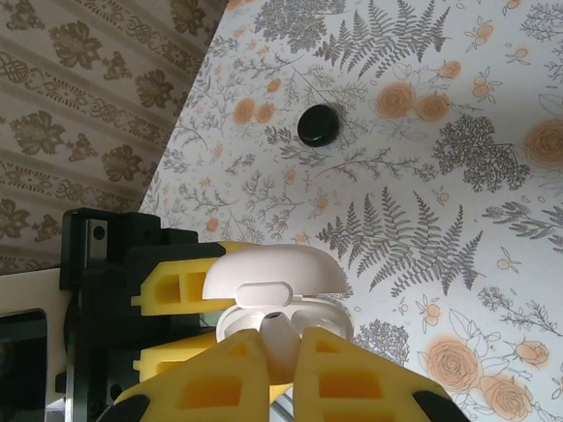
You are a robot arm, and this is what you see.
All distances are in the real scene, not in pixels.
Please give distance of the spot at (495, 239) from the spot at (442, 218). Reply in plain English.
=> Around 46mm, point to point.
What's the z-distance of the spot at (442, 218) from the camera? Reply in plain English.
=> 336mm from the camera.
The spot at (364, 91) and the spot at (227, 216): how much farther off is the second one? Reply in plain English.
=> That's about 82mm.
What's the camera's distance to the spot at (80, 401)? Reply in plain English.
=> Approximately 160mm.
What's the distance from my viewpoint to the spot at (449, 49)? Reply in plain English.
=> Close to 368mm.
